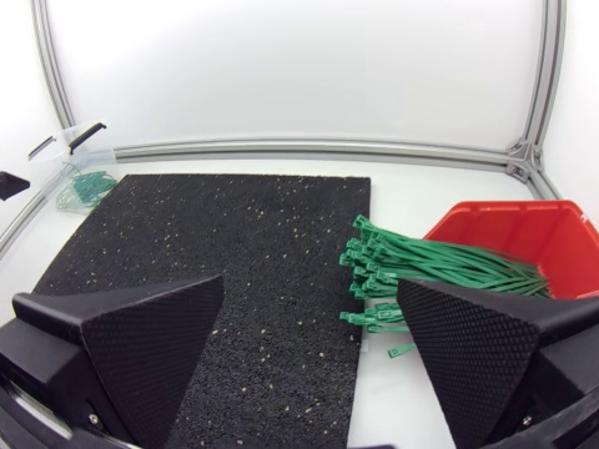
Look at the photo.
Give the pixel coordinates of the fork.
Not in frame
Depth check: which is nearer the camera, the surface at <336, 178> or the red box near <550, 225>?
red box near <550, 225>
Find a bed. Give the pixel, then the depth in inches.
Not in view
